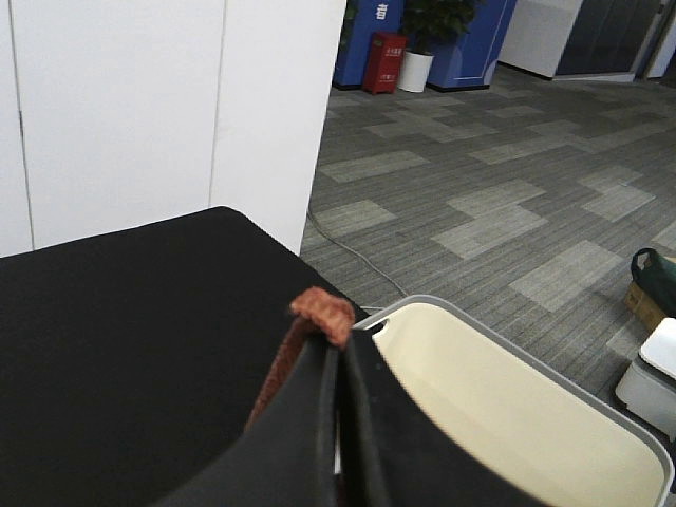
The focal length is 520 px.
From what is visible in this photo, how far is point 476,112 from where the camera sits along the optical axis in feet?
16.77

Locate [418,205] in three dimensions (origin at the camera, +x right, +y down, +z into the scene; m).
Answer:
(0.494, -0.149, 3.108)

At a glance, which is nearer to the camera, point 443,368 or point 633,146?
point 443,368

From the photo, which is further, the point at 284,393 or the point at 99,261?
the point at 99,261

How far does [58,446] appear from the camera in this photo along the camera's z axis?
0.67 m

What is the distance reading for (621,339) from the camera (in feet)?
7.60

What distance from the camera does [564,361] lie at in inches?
83.30

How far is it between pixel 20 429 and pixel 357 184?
2.66m

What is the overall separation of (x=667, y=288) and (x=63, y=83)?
251.5cm

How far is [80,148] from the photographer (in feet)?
3.36

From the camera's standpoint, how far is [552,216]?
331.0 centimetres

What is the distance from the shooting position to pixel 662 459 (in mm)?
599

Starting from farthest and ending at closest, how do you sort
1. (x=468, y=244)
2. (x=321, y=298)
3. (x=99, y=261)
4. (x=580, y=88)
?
1. (x=580, y=88)
2. (x=468, y=244)
3. (x=99, y=261)
4. (x=321, y=298)

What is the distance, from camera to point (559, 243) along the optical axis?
9.866ft

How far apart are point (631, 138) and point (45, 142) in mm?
5481

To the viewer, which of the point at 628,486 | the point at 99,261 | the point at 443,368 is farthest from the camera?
the point at 99,261

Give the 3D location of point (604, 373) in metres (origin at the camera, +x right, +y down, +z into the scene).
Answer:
(1.071, 0.571, 2.100)

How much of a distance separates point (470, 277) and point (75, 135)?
6.382 ft

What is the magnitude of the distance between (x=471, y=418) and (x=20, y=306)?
739 millimetres

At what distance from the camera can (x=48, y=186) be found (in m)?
1.01

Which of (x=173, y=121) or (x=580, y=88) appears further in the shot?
(x=580, y=88)

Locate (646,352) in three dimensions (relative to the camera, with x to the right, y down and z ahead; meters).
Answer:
(1.093, 0.429, 1.852)

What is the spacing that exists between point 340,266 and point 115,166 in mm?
1436
